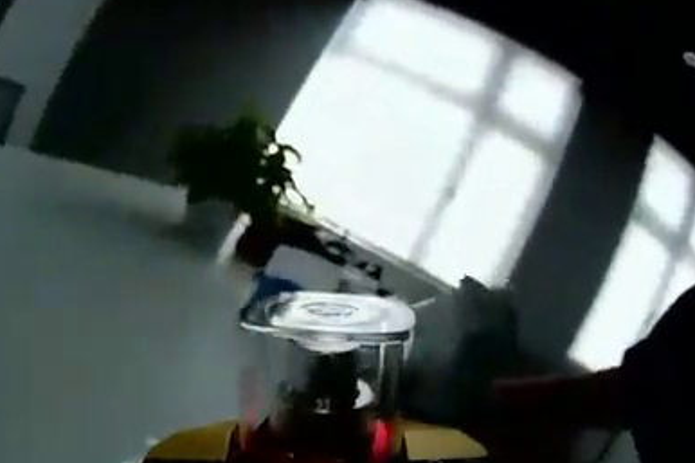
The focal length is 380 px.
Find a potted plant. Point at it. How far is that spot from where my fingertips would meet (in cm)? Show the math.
Where the fingertips would meet: pixel (294, 409), depth ≈ 12.4 cm
Potted plant: pixel (234, 164), depth ≈ 91.7 cm
Ahead = object depth - fingertip depth = 91.7 - 12.4 = 79.3 cm
Right of the fingertips ≈ -16.5 cm
Down from the fingertips ≈ -29.2 cm
Total distance = sqrt(ahead^2 + right^2 + down^2) = sqrt(79.3^2 + (-16.5)^2 + (-29.2)^2) = 86.1 cm
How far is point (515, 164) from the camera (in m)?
2.07
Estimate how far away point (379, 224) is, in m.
2.26
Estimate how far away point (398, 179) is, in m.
2.23
